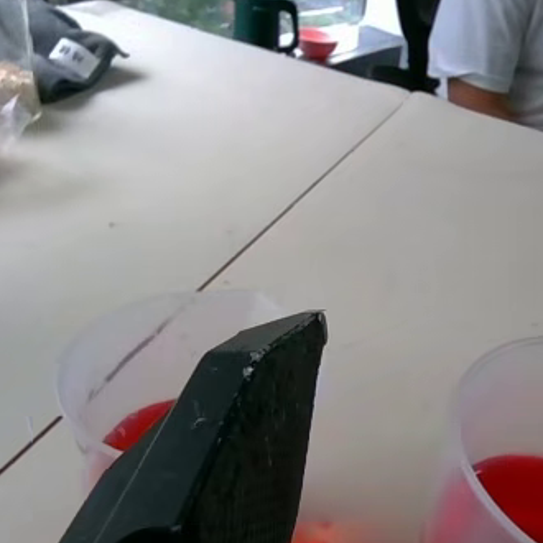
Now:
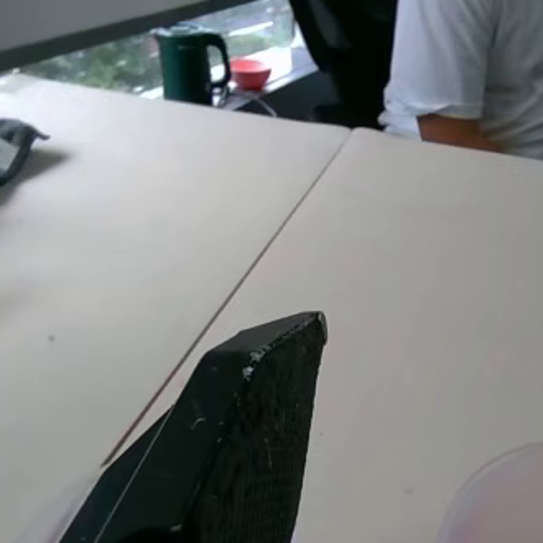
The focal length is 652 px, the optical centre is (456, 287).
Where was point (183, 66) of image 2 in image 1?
[255, 26]
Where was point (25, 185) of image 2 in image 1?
[103, 94]
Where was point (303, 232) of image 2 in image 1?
[354, 173]
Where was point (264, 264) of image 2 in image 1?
[314, 193]
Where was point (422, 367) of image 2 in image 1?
[451, 303]
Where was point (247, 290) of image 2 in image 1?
[296, 213]
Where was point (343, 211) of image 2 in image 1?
[394, 160]
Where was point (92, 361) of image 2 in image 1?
[146, 249]
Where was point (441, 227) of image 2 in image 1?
[486, 189]
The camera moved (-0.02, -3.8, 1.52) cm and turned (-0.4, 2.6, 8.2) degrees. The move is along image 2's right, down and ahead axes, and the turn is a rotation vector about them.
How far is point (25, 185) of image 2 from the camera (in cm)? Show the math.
Same point in image 1: (103, 94)
Lens distortion: too large to triangulate
Depth: about 49.5 cm
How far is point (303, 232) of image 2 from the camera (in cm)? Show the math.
Same point in image 1: (354, 173)
Lens distortion: small
With the camera's turn undone = (354, 173) rotated by (0.4, -2.6, -8.2) degrees = (308, 185)
Disparity in y = 185 - 232 = -47 px
Pixels from centre = 185 - 287 = -102 px
Depth = (focal length * move down - pixels from centre * move ahead) / disparity = (652 * (-3.8) - (-102) * 1.52) / (-47) = (-2477.6 - (-155.04)) / (-47) = -2322.56 / (-47) = 49.4 cm
